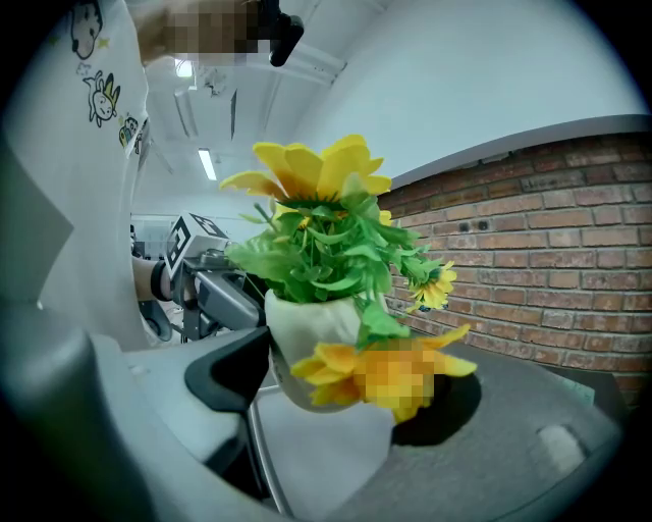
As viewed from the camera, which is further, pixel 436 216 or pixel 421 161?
pixel 436 216

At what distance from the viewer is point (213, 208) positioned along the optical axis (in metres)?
3.262

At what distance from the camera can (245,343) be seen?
6.2cm

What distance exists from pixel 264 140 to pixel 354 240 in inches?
126.52

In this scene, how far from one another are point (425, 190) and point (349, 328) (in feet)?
2.396

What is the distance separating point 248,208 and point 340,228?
4521 millimetres

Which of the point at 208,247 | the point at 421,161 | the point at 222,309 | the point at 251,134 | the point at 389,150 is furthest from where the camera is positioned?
the point at 251,134

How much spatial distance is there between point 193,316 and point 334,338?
19.0 centimetres

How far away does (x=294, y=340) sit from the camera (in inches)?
2.87

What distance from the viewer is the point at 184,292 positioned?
145 millimetres

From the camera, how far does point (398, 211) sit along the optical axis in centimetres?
70.9

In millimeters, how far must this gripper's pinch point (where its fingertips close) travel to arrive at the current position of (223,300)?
84

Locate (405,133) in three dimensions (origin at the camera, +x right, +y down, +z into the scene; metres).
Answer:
(0.326, -0.507, 0.493)

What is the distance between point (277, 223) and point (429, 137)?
66.3 centimetres

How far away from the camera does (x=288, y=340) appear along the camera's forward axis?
0.243 ft

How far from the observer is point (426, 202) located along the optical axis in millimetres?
578

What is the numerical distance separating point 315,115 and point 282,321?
1976 mm

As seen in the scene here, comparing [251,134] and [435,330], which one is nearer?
[435,330]

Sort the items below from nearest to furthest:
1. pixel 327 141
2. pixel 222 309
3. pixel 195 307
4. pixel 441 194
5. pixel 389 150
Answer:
pixel 222 309, pixel 195 307, pixel 441 194, pixel 389 150, pixel 327 141

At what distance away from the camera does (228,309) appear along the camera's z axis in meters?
0.114

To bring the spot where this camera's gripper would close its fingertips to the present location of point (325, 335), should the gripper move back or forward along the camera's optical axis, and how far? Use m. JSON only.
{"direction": "back", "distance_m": 0.035}

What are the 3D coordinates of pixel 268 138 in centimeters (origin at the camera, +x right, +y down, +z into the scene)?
(-102.5, -208.2, 223.6)

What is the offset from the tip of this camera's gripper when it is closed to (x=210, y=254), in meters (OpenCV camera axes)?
(-0.141, -0.056, 0.063)

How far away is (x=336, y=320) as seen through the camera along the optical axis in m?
0.073

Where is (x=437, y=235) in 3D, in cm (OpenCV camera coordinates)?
(44.9, -8.6, 54.4)

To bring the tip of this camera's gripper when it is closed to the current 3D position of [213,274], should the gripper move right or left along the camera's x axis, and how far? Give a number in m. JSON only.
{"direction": "left", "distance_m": 0.115}
